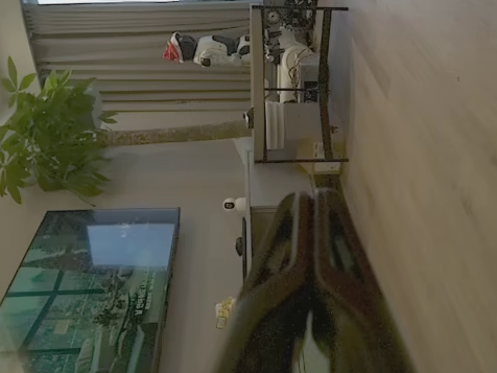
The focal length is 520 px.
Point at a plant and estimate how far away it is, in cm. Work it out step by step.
Position in the image: (51, 135)
Edge pixels: (46, 190), (58, 72)
Size in the image = sqrt((58 - 46)^2 + (190 - 72)^2) = 119 px
True size ≈ 78.0 cm
Depth = focal length * true size / size in the image = 520 * 78.0 / 119 = 340.8 cm
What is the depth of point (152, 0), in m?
3.747
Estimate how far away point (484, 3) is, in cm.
107.5
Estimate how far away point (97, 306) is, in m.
2.502
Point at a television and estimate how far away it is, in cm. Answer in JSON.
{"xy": [65, 362], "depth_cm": 227.3}
